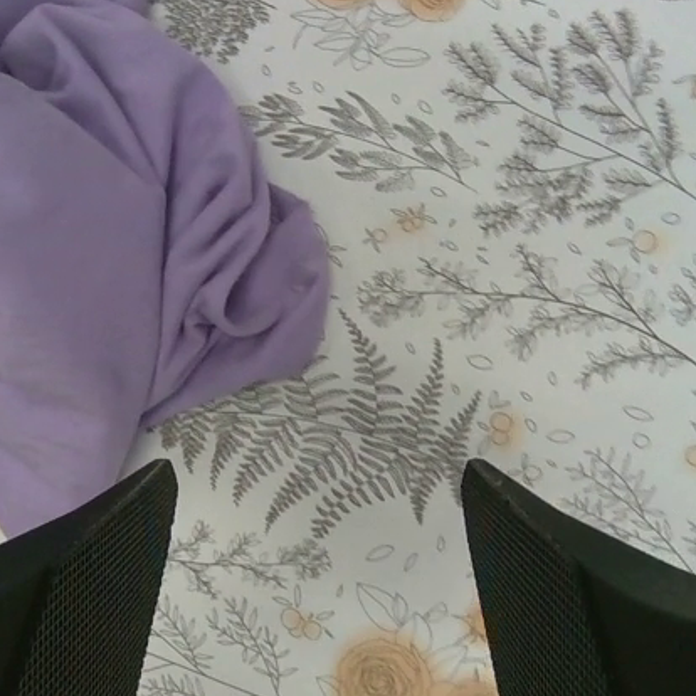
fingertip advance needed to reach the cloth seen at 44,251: 90 millimeters
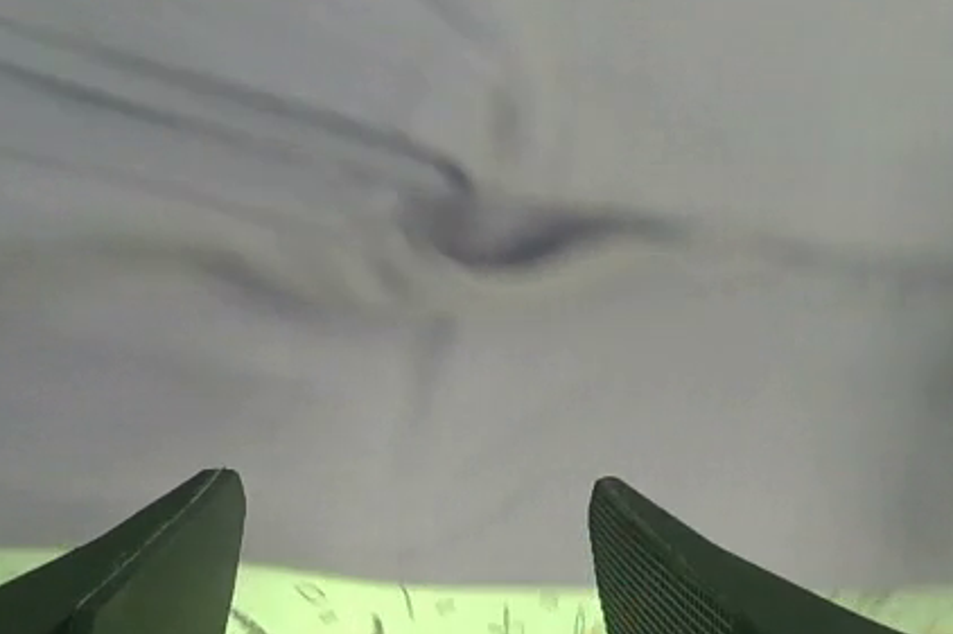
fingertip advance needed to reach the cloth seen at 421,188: 94 millimeters
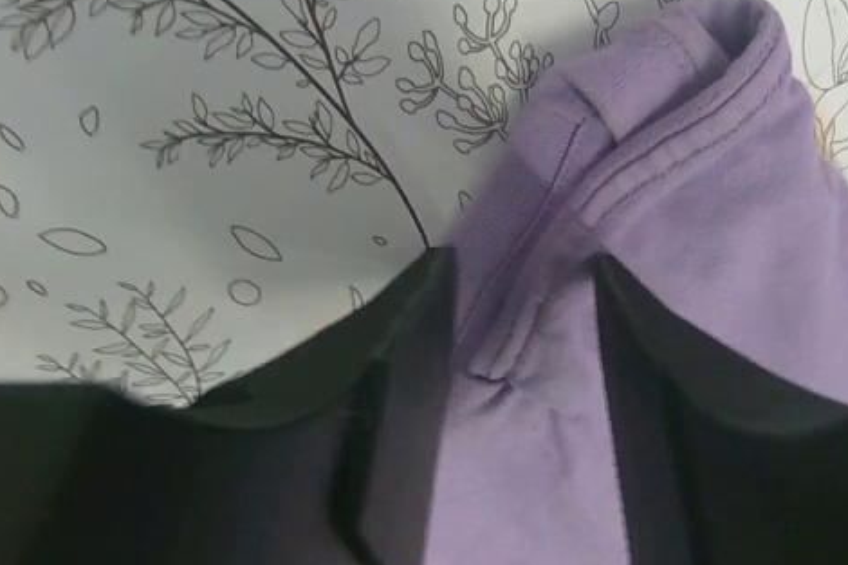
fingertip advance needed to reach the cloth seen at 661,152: 16 millimeters
